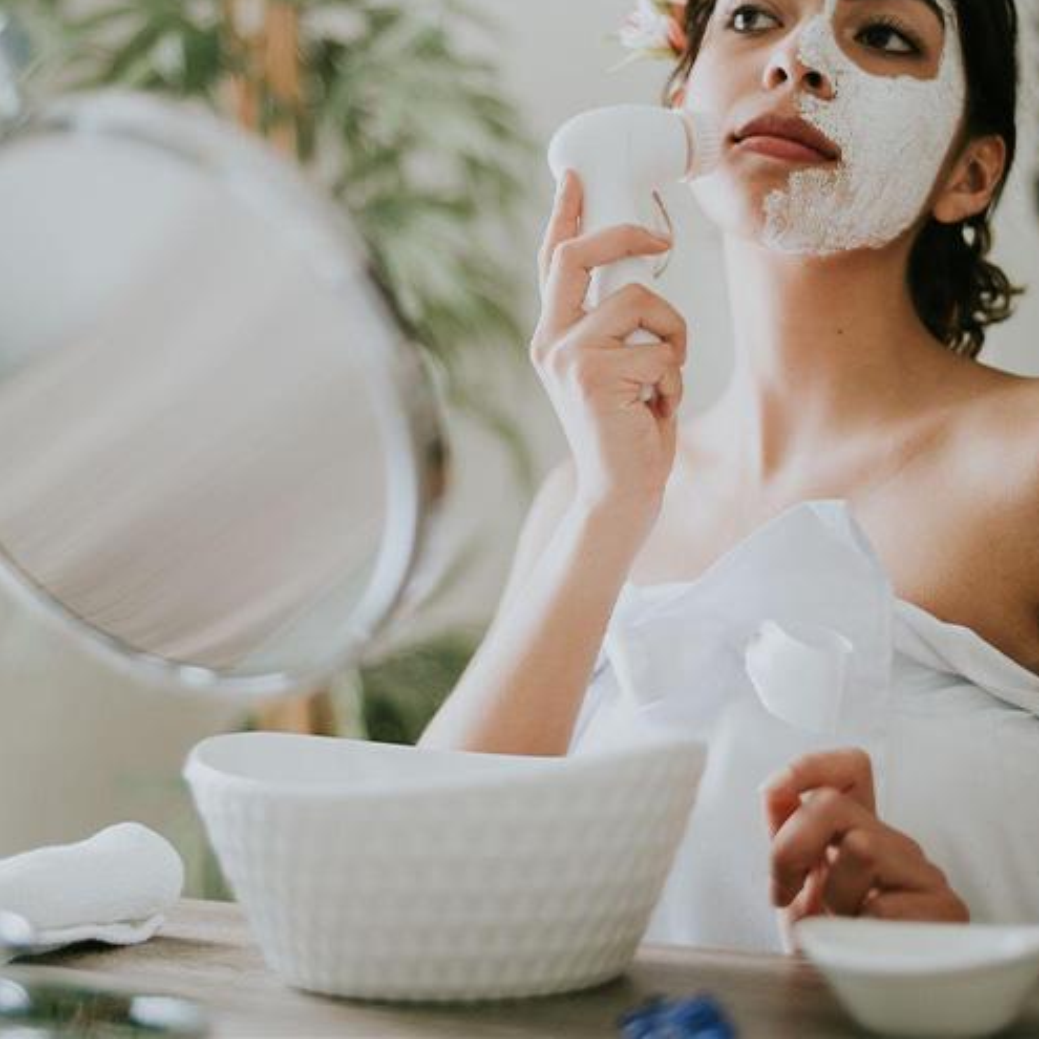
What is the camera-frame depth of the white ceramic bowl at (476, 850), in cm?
54.2
